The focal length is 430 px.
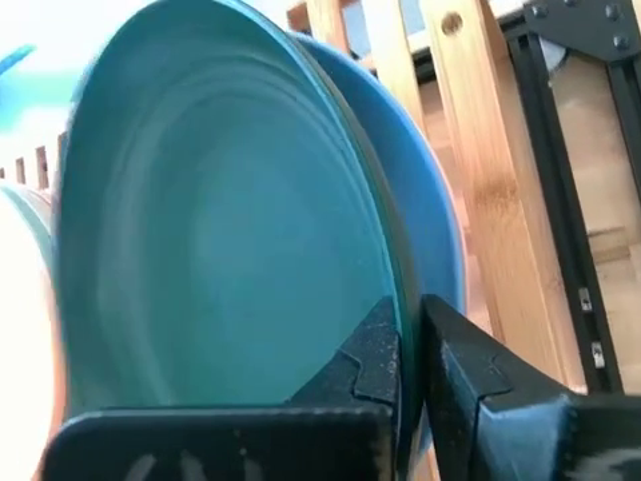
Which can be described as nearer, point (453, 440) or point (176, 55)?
point (453, 440)

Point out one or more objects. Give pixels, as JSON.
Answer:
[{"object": "blue plate", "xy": [434, 254]}]

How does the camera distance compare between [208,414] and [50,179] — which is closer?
[208,414]

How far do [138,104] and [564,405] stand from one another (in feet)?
0.602

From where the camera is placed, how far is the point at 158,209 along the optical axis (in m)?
0.193

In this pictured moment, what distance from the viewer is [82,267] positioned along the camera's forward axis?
20.6cm

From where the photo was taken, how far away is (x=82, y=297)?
0.206 metres

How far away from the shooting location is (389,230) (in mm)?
88

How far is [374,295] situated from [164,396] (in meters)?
0.120

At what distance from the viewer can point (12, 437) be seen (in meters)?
0.281

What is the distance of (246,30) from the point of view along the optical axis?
0.133m

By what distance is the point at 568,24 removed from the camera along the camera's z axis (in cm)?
27.5

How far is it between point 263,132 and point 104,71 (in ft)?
0.234

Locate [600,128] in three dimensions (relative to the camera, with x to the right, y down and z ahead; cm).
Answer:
(19.3, -7.7, 27.7)

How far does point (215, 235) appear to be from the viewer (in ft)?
0.574

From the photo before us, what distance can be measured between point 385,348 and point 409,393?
0.015 metres

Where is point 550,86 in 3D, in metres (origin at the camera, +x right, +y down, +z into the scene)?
(0.162, -0.109, 0.288)

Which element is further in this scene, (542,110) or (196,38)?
(542,110)
